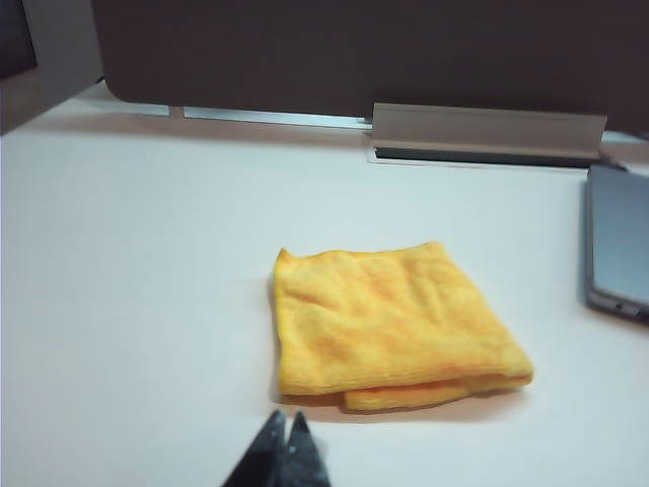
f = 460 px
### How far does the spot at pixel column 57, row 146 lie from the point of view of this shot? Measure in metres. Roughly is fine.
Approximately 0.62 metres.

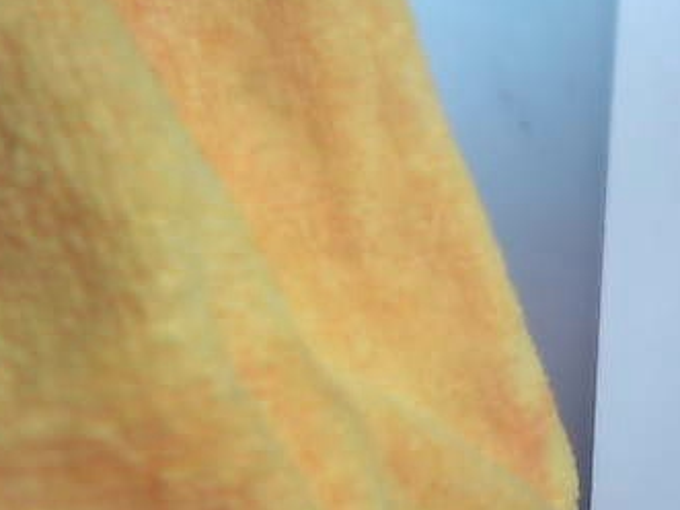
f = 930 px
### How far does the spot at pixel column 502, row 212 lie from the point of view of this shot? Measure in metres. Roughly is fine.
Approximately 0.21 metres.

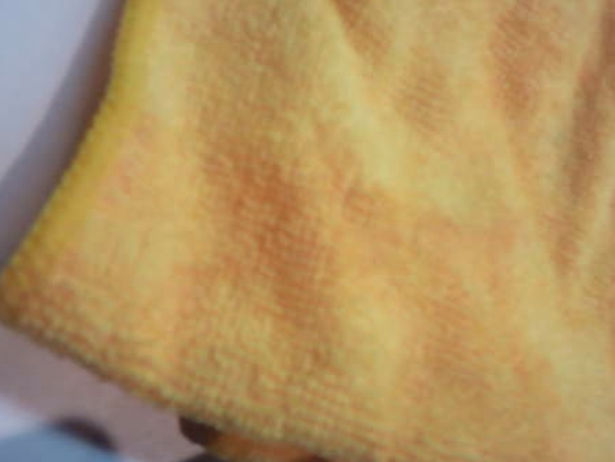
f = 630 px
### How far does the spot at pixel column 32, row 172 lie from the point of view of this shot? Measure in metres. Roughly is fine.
Approximately 0.10 metres.

